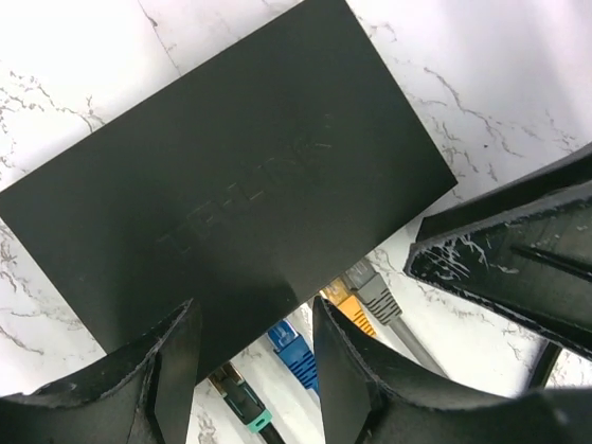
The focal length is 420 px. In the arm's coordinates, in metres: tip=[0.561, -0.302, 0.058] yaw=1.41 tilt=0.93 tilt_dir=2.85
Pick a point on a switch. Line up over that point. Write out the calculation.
Switch: pixel (232, 201)
Going straight down, the gripper lands at: (248, 304)
Offset right in the image ≈ -0.006 m
Offset up in the image ≈ 0.039 m
Image right, in the arm's axes = (cos(yaw), sin(yaw)) = (cos(1.41), sin(1.41)) = (0.160, 0.987)
Image up, in the arm's axes = (-sin(yaw), cos(yaw)) = (-0.987, 0.160)
Move = offset right * image right + offset up * image up = -0.006 * (0.160, 0.987) + 0.039 * (-0.987, 0.160) = (-0.039, 0.000) m
New position = tip + move = (0.561, -0.302) + (-0.039, 0.000) = (0.522, -0.302) m
Length of the move = sqrt((-0.039)^2 + 0.000^2) = 0.039 m
Lined up already (within 0.02 m)? 0.039 >= 0.02, so no
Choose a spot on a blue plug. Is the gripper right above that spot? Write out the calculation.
Blue plug: pixel (297, 354)
Going straight down, the gripper lands at: (248, 304)
Offset right in the image ≈ 0.022 m
Offset up in the image ≈ -0.023 m
Image right, in the arm's axes = (cos(yaw), sin(yaw)) = (cos(1.41), sin(1.41)) = (0.160, 0.987)
Image up, in the arm's axes = (-sin(yaw), cos(yaw)) = (-0.987, 0.160)
Move = offset right * image right + offset up * image up = 0.022 * (0.160, 0.987) + (-0.023) * (-0.987, 0.160) = (0.026, 0.018) m
New position = tip + move = (0.561, -0.302) + (0.026, 0.018) = (0.587, -0.284) m
Length of the move = sqrt(0.026^2 + 0.018^2) = 0.032 m
Lined up (within 0.02 m)? 0.032 >= 0.02, so no
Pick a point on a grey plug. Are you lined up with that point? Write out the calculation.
Grey plug: pixel (375, 298)
Going straight down, the gripper lands at: (248, 304)
Offset right in the image ≈ 0.058 m
Offset up in the image ≈ 0.001 m
Image right, in the arm's axes = (cos(yaw), sin(yaw)) = (cos(1.41), sin(1.41)) = (0.160, 0.987)
Image up, in the arm's axes = (-sin(yaw), cos(yaw)) = (-0.987, 0.160)
Move = offset right * image right + offset up * image up = 0.058 * (0.160, 0.987) + 0.001 * (-0.987, 0.160) = (0.008, 0.057) m
New position = tip + move = (0.561, -0.302) + (0.008, 0.057) = (0.569, -0.245) m
Length of the move = sqrt(0.008^2 + 0.057^2) = 0.058 m
Lined up (within 0.02 m)? 0.058 >= 0.02, so no
